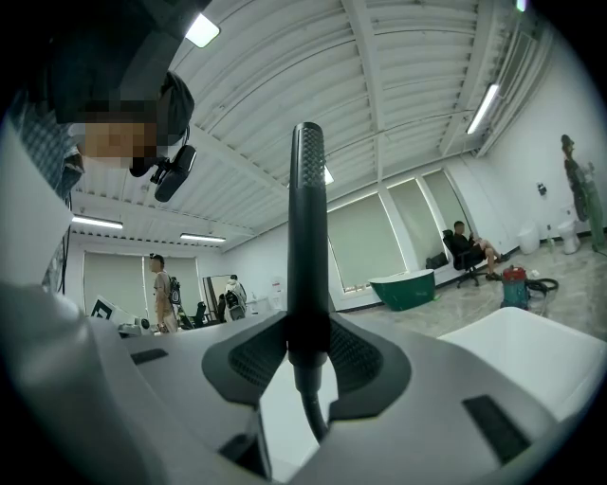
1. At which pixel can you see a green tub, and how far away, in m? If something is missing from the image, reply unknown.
(409, 288), 2.20 meters
